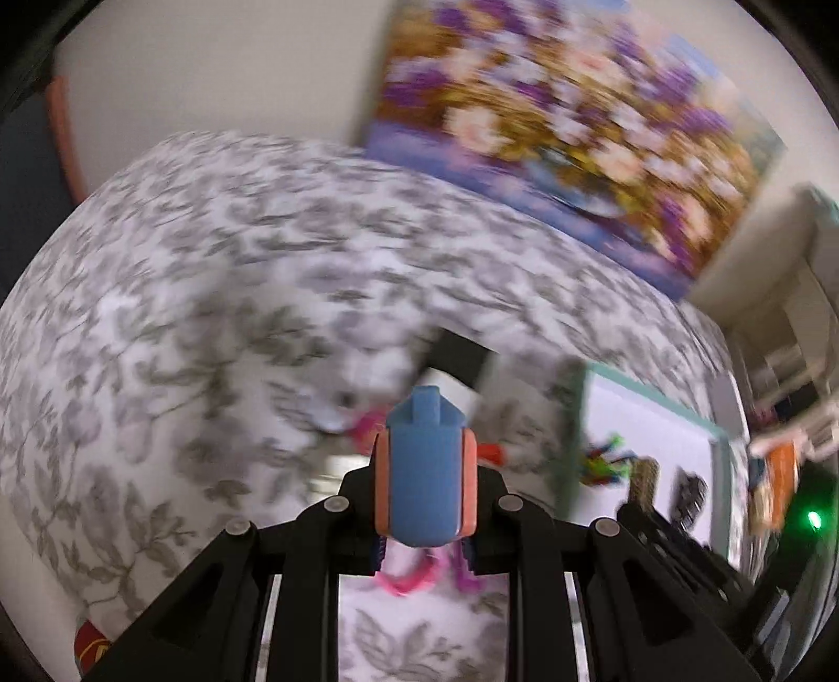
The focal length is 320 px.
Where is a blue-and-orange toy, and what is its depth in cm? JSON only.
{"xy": [426, 472], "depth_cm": 7.2}
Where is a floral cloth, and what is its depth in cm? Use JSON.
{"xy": [183, 314], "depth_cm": 24.0}
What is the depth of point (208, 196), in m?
0.322
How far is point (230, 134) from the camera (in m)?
0.414
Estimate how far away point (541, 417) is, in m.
0.269
